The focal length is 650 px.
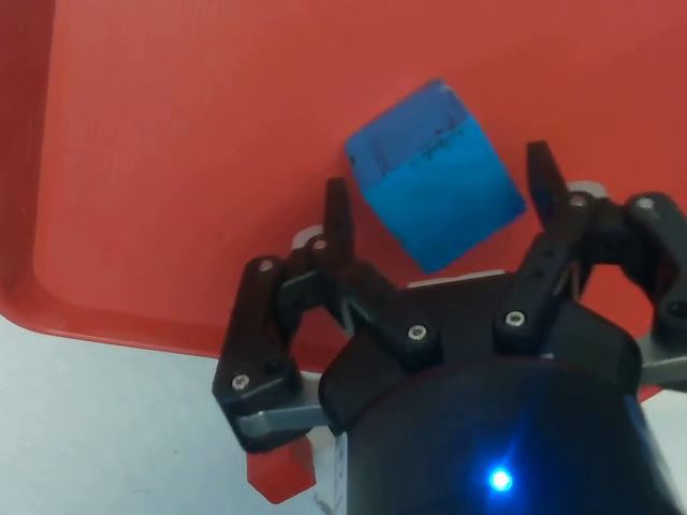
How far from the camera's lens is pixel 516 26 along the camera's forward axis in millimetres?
263

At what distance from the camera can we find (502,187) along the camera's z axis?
0.24m

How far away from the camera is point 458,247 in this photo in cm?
25.8

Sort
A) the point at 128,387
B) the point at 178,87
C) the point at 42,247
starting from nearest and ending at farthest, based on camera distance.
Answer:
the point at 178,87 → the point at 42,247 → the point at 128,387

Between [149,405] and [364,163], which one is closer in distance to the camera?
[364,163]

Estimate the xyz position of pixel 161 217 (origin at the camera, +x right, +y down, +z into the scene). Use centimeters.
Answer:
(-8.0, -2.3, 28.6)

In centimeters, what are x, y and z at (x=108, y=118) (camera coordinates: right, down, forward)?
(-9.4, -6.0, 26.0)

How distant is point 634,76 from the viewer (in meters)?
0.28

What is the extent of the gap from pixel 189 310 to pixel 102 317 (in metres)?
0.04

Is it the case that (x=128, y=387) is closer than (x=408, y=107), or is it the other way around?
(x=408, y=107)

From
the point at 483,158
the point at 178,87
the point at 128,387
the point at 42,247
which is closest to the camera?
the point at 483,158

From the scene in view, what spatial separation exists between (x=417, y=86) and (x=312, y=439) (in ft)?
0.70

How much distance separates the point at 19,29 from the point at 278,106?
95 mm

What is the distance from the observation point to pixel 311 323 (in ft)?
1.07

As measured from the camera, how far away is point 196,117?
26.4 centimetres

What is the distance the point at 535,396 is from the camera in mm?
114

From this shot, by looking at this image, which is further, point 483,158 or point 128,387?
point 128,387

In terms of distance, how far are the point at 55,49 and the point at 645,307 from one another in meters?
0.31

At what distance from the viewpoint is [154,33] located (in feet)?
0.81

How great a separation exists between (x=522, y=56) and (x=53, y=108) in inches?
7.39

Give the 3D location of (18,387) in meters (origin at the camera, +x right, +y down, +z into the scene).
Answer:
(-0.163, 0.059, 0.329)

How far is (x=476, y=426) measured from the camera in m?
0.11

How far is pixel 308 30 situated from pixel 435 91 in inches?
2.13
